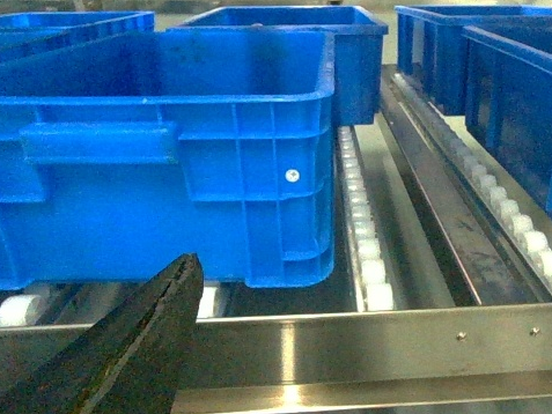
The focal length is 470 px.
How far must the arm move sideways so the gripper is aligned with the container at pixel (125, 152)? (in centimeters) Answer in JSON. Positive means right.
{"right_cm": -16}
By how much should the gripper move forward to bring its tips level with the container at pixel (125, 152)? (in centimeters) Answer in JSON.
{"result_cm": 20}
